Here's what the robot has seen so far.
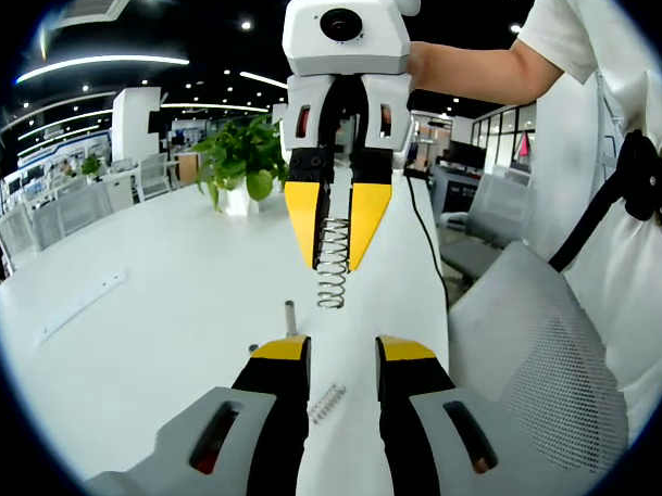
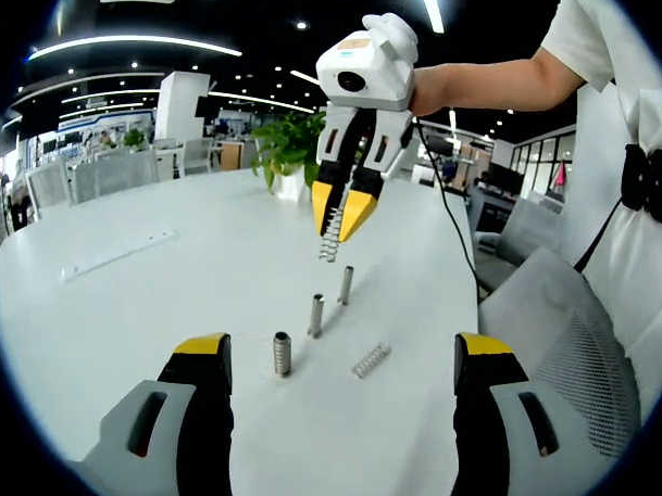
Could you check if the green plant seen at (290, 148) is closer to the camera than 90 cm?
Yep.
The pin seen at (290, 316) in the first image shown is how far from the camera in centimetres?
Roughly 26.0 cm.
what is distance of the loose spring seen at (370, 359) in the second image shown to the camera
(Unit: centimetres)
Roughly 22.9 cm.
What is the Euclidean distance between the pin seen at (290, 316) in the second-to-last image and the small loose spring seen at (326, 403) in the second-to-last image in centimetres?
Roughly 10.9 cm.
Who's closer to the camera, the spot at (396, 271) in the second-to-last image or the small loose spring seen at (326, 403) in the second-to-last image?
The small loose spring seen at (326, 403) in the second-to-last image.
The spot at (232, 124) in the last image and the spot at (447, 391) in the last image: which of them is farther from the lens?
The spot at (232, 124) in the last image.
